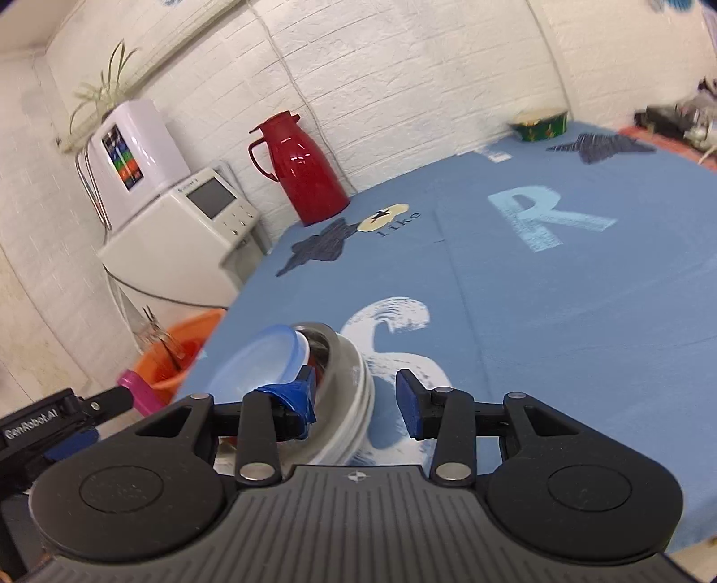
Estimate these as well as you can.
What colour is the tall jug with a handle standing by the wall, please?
The jug is red.

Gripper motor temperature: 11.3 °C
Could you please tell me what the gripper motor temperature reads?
The gripper motor temperature reads 11.3 °C.

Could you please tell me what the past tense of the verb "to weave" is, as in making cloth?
The past tense of "to weave" is "wove".

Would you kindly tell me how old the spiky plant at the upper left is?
I'm sorry, but I can't tell the plant's age from a photo.

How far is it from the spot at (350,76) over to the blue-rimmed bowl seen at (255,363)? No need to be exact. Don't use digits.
seventy-eight centimetres

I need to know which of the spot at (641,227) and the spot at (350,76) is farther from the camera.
the spot at (350,76)

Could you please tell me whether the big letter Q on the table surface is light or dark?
It's an R, and it's light.

